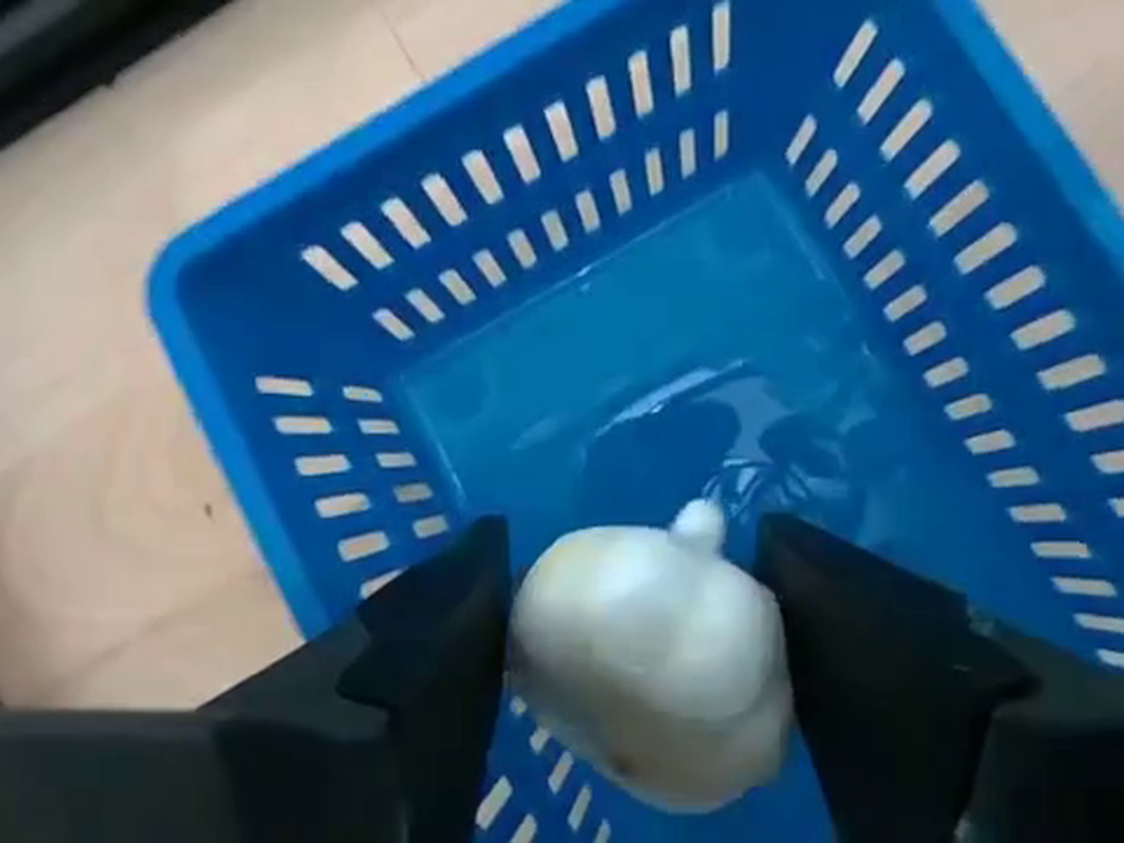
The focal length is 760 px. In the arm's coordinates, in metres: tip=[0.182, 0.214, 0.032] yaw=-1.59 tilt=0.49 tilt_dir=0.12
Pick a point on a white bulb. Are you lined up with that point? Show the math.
White bulb: pixel (666, 668)
Going straight down, the gripper lands at: (629, 553)
Offset right in the image ~ 0.003 m
Offset up in the image ~ -0.011 m
Image right, in the arm's axes = (cos(yaw), sin(yaw)) = (cos(-1.59), sin(-1.59)) = (-0.019, -1.000)
Image up, in the arm's axes = (-sin(yaw), cos(yaw)) = (1.000, -0.019)
Move = offset right * image right + offset up * image up = 0.003 * (-0.019, -1.000) + (-0.011) * (1.000, -0.019) = (-0.011, -0.003) m
New position = tip + move = (0.182, 0.214) + (-0.011, -0.003) = (0.171, 0.211) m
Length of the move = sqrt((-0.011)**2 + (-0.003)**2) = 0.011 m
Lined up (within 0.02 m)? 0.011 < 0.02, so yes
